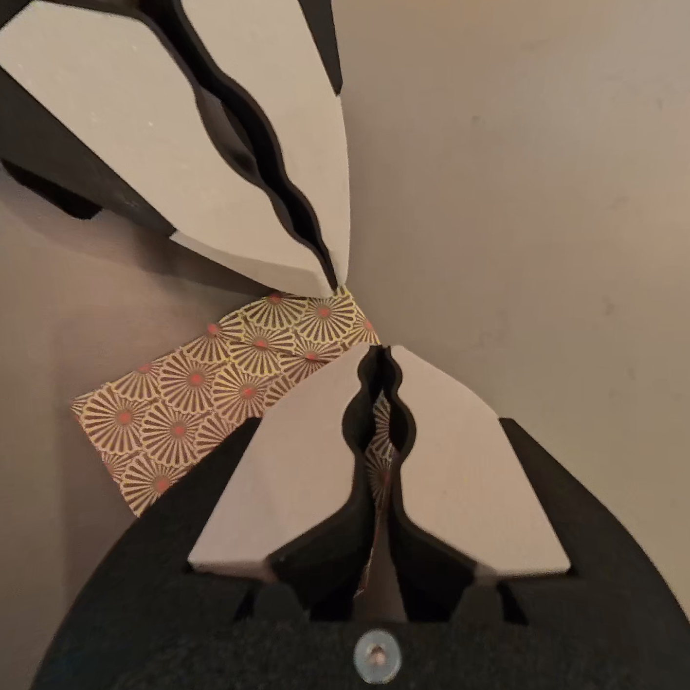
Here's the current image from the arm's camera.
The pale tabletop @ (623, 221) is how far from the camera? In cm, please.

15.9

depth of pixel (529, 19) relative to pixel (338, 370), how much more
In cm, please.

6.9

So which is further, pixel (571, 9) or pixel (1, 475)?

pixel (571, 9)

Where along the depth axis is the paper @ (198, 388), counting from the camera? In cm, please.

14.2

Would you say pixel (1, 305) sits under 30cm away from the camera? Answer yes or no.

Yes

